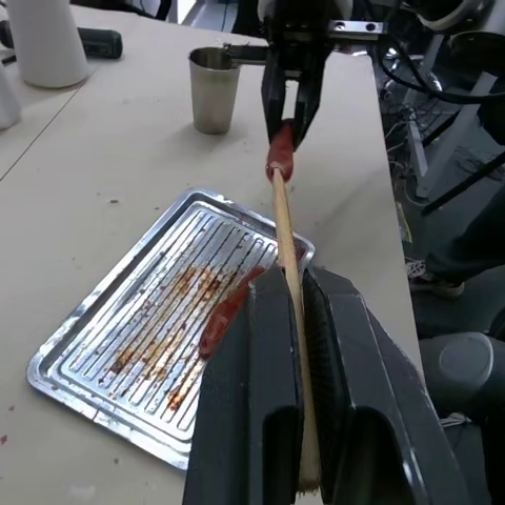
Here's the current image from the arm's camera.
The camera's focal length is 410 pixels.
Q: When shrinking the frame from the right edge only, which survives the crop longest, the wooden skewer at (310, 467) or the cup at (215, 78)?
A: The cup
Q: If a photographer sorted just the wooden skewer at (310, 467) and the cup at (215, 78) into near and far layers, would the cup at (215, 78) go in the foreground or the background?
A: The background
Q: If the cup at (215, 78) and the wooden skewer at (310, 467) were slid sideways until both sat on one line of sight from the camera, which would be hidden behind the other, the cup at (215, 78) or the wooden skewer at (310, 467)?
A: The cup
Q: If the cup at (215, 78) were stacked directly on top of the wooden skewer at (310, 467), which way would the cup at (215, 78) have to shift sideways in the image: right or left?
A: Right
